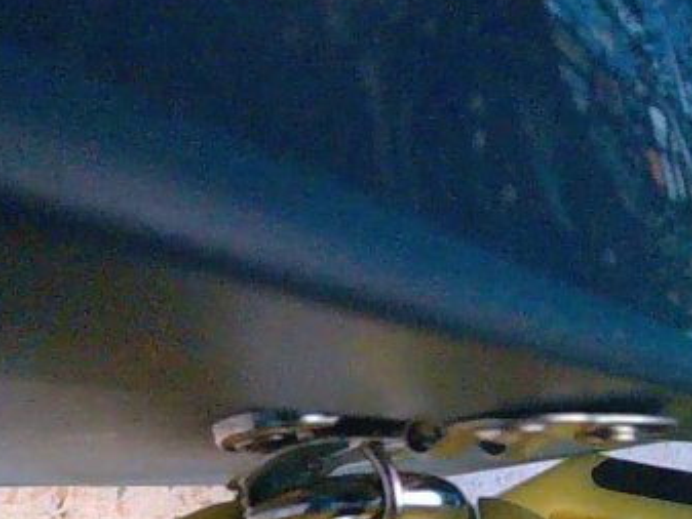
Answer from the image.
[request] Is the surface at 629,19 further back in the scene than the surface at 629,509?
[reply] no
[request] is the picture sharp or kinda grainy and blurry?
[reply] grainy and blurry
[request] From where the camera is, is the surface at 72,156 the more distant one compared to the surface at 405,425?
[reply] no
[request] how far between the spot near 440,431 and the surface at 629,509
Roughly is fine. Say it as you would aloud.
[reply] six centimetres
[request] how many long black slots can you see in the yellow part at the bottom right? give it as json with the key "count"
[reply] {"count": 1}
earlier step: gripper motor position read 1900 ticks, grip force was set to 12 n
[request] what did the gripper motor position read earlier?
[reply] 1900 ticks
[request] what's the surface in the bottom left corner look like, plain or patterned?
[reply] patterned, pale with tan flecks
